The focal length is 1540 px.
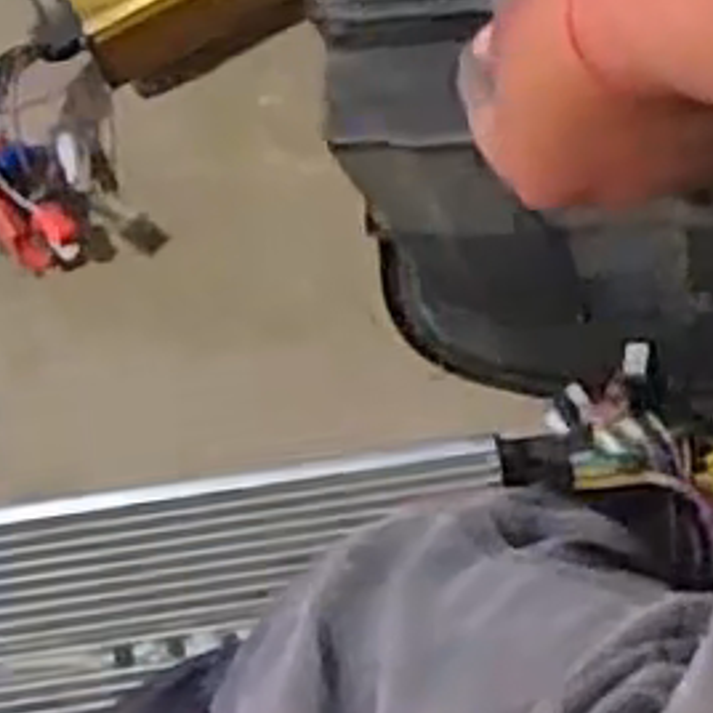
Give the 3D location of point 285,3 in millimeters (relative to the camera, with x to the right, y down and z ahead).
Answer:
(-37, -183, 791)

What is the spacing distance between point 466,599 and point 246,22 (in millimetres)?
430

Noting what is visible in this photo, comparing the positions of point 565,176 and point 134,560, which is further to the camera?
point 134,560

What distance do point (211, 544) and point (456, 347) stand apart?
0.531 feet

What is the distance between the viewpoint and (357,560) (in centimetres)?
57.3

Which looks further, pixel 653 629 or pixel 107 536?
pixel 107 536

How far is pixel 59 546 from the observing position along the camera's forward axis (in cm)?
71.8

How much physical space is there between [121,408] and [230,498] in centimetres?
9.5

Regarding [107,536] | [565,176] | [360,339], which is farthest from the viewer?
[360,339]

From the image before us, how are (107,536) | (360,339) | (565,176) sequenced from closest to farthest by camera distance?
(565,176), (107,536), (360,339)

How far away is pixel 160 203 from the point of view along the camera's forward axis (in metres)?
0.804

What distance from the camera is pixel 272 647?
0.568 meters

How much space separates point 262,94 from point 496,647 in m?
0.482

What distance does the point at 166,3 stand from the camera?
0.751 metres

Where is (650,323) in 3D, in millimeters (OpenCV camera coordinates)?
(147, -17, 777)

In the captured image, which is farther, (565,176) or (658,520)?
(658,520)

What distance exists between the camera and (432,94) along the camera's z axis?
0.532m

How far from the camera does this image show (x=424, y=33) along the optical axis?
20.27 inches

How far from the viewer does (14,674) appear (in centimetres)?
70.9

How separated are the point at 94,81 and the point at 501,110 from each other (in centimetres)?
41.8

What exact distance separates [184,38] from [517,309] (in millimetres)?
219

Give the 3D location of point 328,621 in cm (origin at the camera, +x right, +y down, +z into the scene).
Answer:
(-1.0, 9.2, 55.0)

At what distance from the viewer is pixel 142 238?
80.2cm
